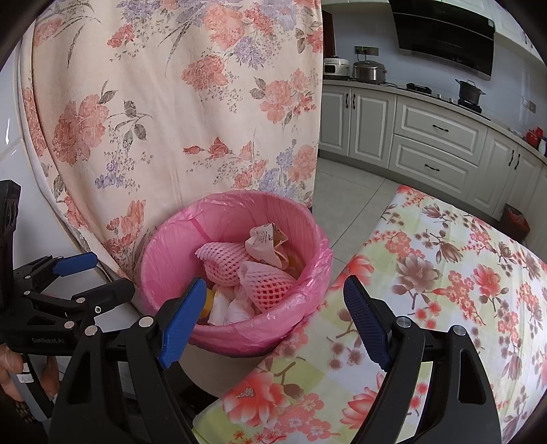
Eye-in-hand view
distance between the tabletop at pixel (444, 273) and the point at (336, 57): 209.0cm
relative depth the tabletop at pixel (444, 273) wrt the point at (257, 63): -10.3cm
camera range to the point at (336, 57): 146.7cm
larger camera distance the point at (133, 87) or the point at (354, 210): The point at (354, 210)
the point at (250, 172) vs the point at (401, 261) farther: The point at (250, 172)
